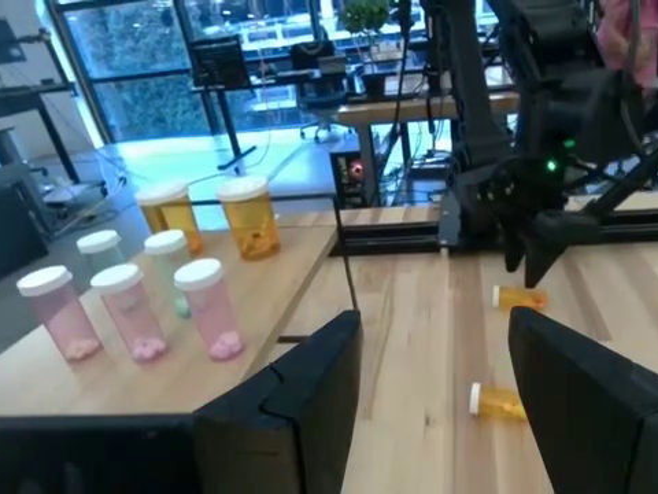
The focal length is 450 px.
> How far are the gripper fingertips from the white cap seen at [50, 279]? Answer in millimeters.
Around 275 millimeters to the white cap seen at [50, 279].
> Sideways distance, fingertips to the small orange bottle seen at [494, 402]? Answer in millimeters.
About 78 millimeters to the right.
> Camera view: the pink translucent pill bottle seen at [117, 281] left or right of the gripper?
I'd say left.
> Gripper vs the small orange bottle seen at [494, 402] in the camera picture: move up or move down to point straight at it?
The answer is down.
